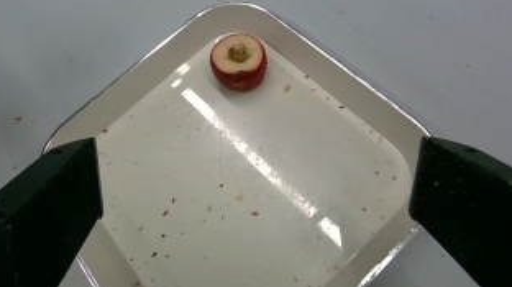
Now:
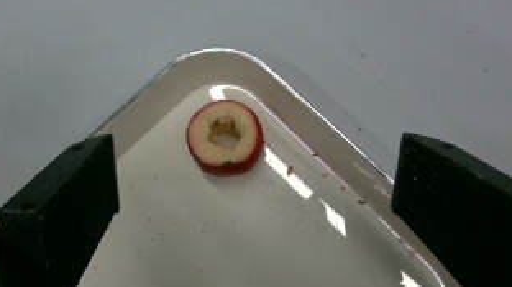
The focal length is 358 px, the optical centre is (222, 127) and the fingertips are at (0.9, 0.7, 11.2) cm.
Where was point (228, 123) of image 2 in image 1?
[241, 49]
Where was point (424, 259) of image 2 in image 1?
[390, 143]
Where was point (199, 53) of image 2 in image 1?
[217, 6]
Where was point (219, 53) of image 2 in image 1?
[233, 6]
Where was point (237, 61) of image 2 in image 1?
[247, 11]
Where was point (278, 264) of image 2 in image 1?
[278, 152]
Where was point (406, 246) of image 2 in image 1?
[376, 134]
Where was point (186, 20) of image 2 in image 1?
out of view
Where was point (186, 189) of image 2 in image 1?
[208, 104]
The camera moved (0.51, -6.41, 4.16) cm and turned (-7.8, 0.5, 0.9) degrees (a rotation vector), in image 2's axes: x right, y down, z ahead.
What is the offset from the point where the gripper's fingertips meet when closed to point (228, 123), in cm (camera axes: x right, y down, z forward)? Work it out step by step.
In image 1: (241, 49)
Lens distortion: small
Without the rotation = (241, 49) rotated by (7.8, -0.5, -0.9) degrees = (237, -4)
Disparity in y = -4 − 123 = -127 px
Pixels from centre = -4 − 127 = -131 px
Depth = (focal length × move down − pixels from centre × move ahead) ÷ disparity = (358 × (-6.41) − (-131) × 4.16) ÷ (-127) = (-2294.78 − (-544.96)) ÷ (-127) = -1749.82 ÷ (-127) = 13.8 cm
Right of the camera = (x − centre x) × depth ÷ focal length = (228 − 222) × 13.8 ÷ 358 = 0.2 cm
Down from the camera = (y − centre y) × depth ÷ focal length = (123 − 127) × 13.8 ÷ 358 = -0.2 cm
Offset = (right, down, depth) − fingertips = (0.2, -0.2, 13.8) − (0.9, 0.7, 11.2) = (-0.7, -0.9, 2.6) cm
Would closing now pinch that exact spot? no
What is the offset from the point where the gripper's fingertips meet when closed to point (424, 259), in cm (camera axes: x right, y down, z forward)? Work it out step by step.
In image 1: (390, 143)
Lens distortion: small
Without the rotation = (390, 143) rotated by (7.8, -0.5, -0.9) degrees = (387, 92)
Disparity in y = 92 − 259 = -167 px
Pixels from centre = 92 − 127 = -35 px
Depth = (focal length × move down − pixels from centre × move ahead) ÷ disparity = (358 × (-6.41) − (-35) × 4.16) ÷ (-167) = (-2294.78 − (-145.6)) ÷ (-167) = -2149.18 ÷ (-167) = 12.9 cm
Right of the camera = (x − centre x) × depth ÷ focal length = (424 − 222) × 12.9 ÷ 358 = 7.3 cm
Down from the camera = (y − centre y) × depth ÷ focal length = (259 − 127) × 12.9 ÷ 358 = 4.8 cm
Offset = (right, down, depth) − fingertips = (7.3, 4.8, 12.9) − (0.9, 0.7, 11.2) = (6.4, 4.1, 1.7) cm
Would closing now pinch that exact spot? no
